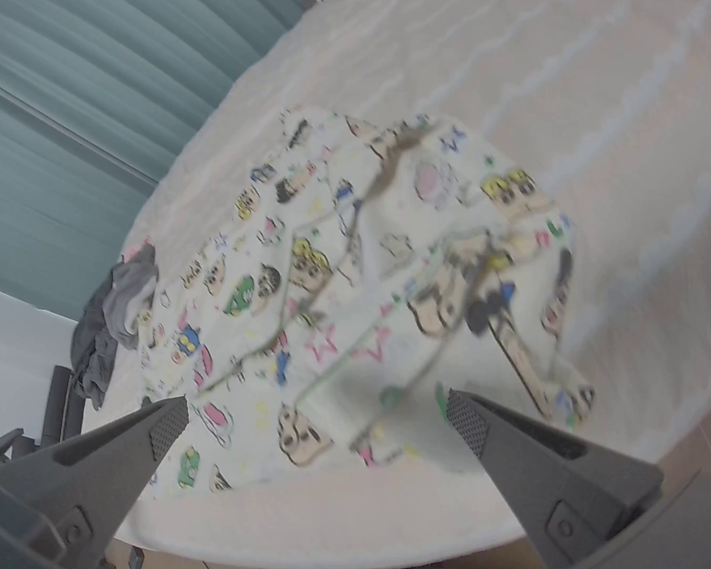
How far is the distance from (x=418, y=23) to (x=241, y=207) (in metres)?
0.37

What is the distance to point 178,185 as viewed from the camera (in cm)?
75.8

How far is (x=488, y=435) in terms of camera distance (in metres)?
0.07

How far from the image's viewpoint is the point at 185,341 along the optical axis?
0.32 m

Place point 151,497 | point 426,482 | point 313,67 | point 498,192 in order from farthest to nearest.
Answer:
1. point 313,67
2. point 151,497
3. point 498,192
4. point 426,482

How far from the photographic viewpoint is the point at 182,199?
2.040 ft

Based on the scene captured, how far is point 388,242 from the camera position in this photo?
0.20 meters

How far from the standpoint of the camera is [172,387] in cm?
30.7

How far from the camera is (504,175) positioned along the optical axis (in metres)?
0.16

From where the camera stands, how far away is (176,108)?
109.5 cm

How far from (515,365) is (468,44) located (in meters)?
0.32

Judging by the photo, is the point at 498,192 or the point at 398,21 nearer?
the point at 498,192

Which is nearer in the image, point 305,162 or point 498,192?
point 498,192

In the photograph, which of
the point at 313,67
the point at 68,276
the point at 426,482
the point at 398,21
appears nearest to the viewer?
the point at 426,482

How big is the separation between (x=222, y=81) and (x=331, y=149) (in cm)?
143.7

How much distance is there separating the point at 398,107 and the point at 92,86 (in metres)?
1.67

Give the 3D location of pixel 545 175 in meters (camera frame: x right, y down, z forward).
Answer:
(0.124, -0.066, 0.152)

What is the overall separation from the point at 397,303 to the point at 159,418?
0.412 feet

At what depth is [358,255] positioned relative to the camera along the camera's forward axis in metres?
0.21

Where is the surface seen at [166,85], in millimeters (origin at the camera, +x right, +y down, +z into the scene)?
(-947, -1034, 986)

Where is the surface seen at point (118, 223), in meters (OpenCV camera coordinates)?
(-1.550, -0.387, 1.364)

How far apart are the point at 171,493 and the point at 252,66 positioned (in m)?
1.41
